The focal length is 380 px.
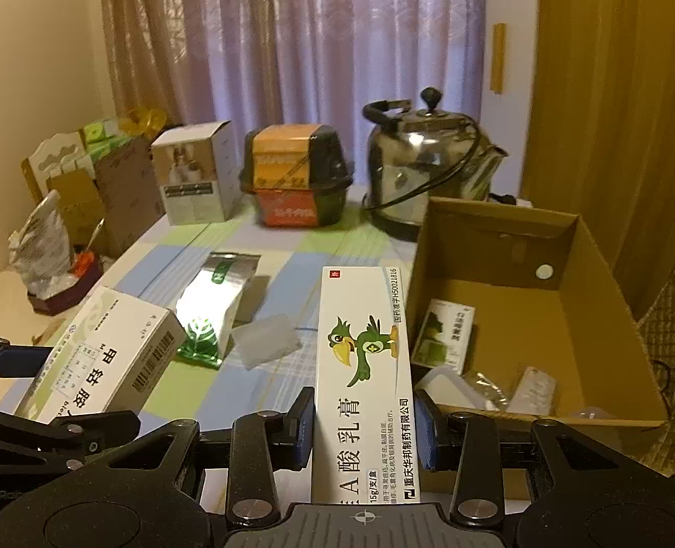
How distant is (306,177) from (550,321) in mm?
435

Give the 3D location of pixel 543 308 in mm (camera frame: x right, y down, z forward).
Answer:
(287, 44, 484)

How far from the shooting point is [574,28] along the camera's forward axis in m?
0.53

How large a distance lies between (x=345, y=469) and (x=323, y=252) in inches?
20.97

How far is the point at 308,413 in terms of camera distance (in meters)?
0.12

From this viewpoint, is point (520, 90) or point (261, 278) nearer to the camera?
point (261, 278)

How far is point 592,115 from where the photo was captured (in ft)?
2.04

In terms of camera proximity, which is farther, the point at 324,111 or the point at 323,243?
the point at 324,111

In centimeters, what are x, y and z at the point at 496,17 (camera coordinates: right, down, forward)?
(48.2, -83.8, 95.6)

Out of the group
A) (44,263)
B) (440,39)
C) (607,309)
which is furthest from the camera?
(440,39)

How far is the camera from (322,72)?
146.9 cm

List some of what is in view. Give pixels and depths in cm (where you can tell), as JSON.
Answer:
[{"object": "open cardboard box", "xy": [607, 321], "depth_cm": 32.2}, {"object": "clear plastic bag", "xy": [268, 341]}, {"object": "green parrot", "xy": [363, 368], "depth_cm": 13.7}]

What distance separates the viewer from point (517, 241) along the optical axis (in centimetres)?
48.4

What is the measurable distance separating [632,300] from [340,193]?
84.2cm

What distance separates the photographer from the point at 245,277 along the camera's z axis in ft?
1.67

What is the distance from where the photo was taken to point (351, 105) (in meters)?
1.57

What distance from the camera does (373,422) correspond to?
4.84 inches

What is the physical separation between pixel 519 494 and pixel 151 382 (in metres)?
0.27
